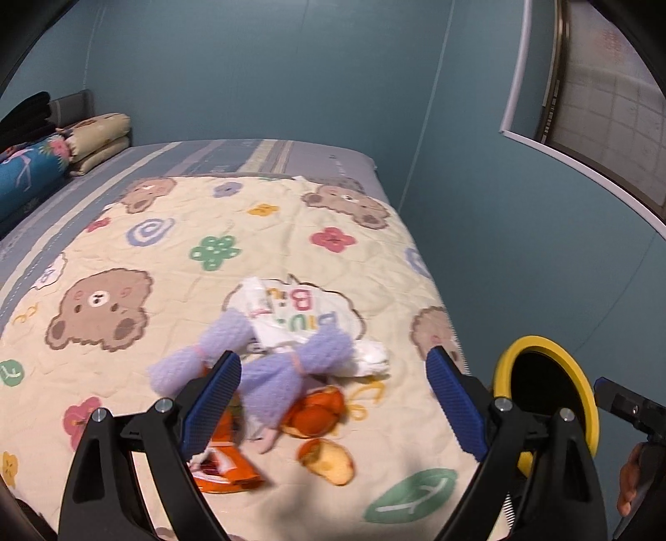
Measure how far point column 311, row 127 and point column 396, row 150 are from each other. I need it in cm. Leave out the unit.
55.9
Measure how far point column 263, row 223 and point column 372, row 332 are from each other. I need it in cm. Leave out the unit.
32.0
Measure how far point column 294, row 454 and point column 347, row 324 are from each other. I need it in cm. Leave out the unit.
18.7
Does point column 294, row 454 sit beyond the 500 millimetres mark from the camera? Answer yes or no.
no
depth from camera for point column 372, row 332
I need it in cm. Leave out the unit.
34.3
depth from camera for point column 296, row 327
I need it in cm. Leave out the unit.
33.4
